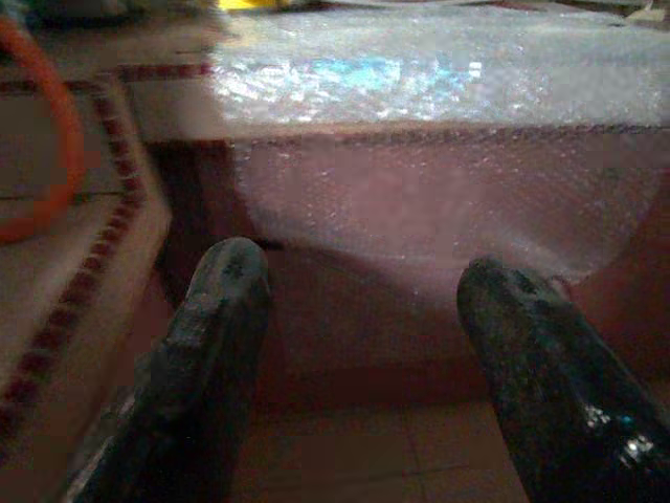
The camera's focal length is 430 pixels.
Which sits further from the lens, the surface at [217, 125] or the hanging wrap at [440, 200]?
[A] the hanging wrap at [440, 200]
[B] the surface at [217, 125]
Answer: [A]
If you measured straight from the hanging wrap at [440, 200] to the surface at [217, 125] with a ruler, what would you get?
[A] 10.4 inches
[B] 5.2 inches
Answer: [A]
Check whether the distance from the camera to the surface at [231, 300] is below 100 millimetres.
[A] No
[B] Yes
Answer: [B]
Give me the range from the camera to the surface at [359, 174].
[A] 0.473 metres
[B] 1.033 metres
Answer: [A]
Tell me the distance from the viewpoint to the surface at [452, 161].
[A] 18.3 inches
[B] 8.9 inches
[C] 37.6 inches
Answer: [A]
